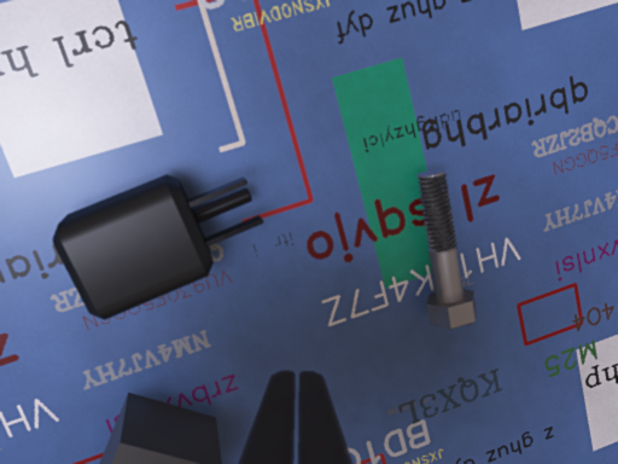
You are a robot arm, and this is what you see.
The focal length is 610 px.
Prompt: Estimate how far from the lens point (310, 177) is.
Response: roughly 203 millimetres

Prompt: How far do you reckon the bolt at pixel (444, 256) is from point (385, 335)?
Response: roughly 38 millimetres

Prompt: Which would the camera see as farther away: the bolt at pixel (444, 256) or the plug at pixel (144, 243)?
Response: the bolt

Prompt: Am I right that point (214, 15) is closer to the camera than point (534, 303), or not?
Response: yes

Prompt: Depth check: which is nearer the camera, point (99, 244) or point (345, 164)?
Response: point (99, 244)

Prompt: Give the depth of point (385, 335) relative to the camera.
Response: roughly 221 millimetres

